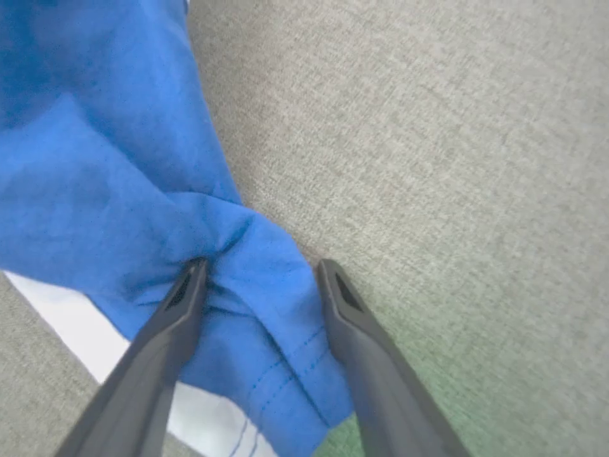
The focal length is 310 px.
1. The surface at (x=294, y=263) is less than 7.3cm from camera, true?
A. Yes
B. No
B.
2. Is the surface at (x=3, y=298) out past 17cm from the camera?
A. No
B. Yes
A.
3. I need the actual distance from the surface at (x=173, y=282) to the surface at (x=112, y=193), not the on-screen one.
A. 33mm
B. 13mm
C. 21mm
A.
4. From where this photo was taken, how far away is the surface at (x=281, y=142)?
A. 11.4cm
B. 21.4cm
A.
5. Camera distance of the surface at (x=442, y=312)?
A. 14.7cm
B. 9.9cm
B.
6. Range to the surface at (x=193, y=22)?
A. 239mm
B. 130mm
B.
